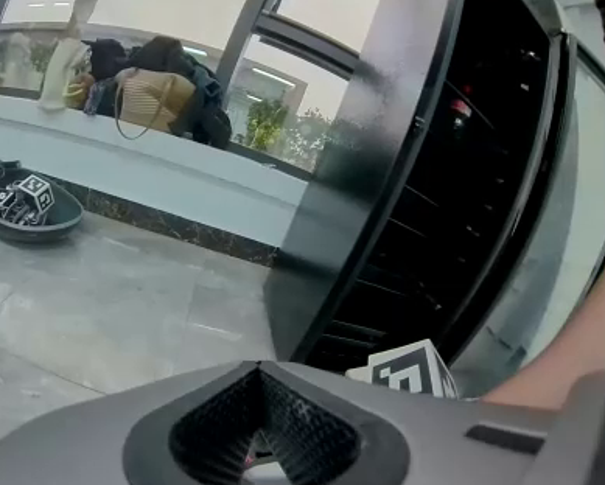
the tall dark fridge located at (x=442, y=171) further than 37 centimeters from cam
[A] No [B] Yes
B
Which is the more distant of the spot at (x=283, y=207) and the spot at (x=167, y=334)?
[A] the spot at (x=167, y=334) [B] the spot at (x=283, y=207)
B
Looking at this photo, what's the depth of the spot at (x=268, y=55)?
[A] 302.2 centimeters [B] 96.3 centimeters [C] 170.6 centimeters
B
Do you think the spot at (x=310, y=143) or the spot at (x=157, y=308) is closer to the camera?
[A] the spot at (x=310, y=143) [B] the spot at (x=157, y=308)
B
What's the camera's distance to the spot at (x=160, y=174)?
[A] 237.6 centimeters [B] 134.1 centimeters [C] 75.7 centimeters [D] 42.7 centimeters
C
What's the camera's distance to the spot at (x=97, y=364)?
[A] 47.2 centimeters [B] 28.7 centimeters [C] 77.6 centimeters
B
